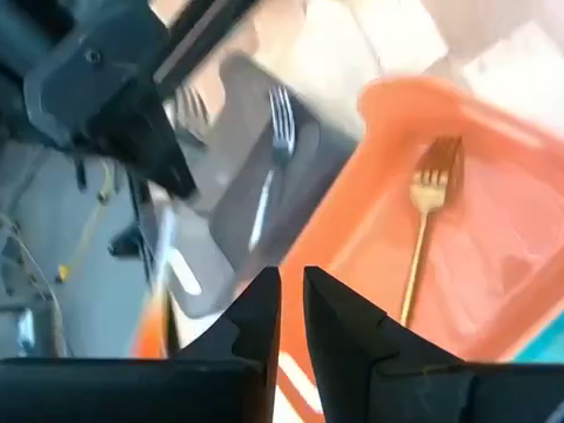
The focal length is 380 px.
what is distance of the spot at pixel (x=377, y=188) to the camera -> 295 millimeters.
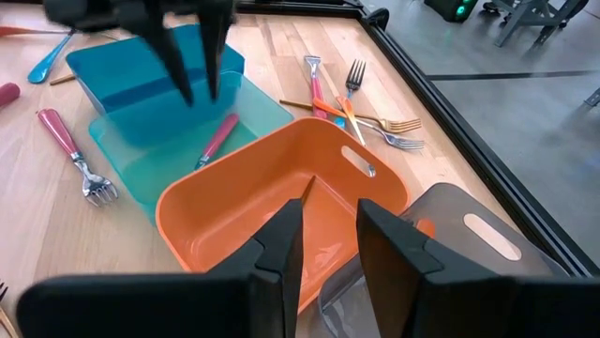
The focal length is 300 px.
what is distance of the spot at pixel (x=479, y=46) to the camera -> 2976 millimeters.
